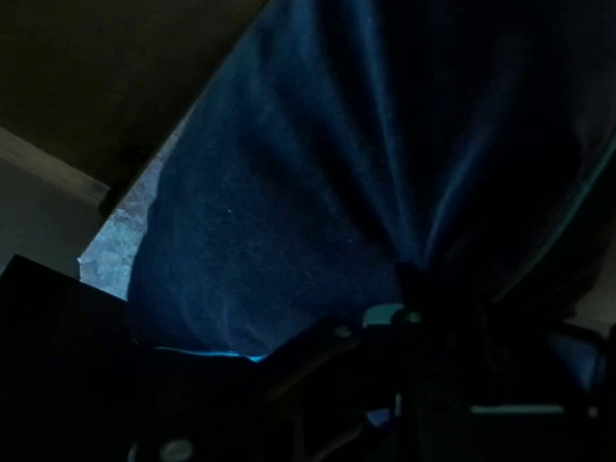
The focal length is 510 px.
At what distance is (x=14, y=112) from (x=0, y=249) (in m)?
0.405

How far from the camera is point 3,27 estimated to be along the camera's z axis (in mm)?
1116

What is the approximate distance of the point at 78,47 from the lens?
114.9 cm

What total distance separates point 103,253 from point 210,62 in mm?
597

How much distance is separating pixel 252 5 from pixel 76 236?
63.8 centimetres

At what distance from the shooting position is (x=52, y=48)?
114.7 centimetres

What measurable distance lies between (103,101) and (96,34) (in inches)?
5.95

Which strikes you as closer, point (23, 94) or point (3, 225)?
point (3, 225)

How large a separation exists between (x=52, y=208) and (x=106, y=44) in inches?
15.08

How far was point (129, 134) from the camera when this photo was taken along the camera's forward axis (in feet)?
4.161

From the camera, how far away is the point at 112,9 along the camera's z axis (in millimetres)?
1111

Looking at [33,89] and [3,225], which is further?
[33,89]

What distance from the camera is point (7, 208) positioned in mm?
1070

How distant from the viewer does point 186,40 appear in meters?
1.158

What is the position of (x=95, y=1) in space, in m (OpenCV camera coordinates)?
(-0.448, -0.487, 1.101)

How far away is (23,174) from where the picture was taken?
1.179 meters

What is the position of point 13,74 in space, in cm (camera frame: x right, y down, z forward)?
(-65.5, -34.9, 117.2)

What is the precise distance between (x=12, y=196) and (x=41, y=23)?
37.5cm

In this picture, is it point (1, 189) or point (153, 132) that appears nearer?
point (1, 189)

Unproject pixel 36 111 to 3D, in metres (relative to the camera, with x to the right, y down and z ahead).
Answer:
(-0.631, -0.280, 1.222)

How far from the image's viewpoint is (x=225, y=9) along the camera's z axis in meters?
1.129
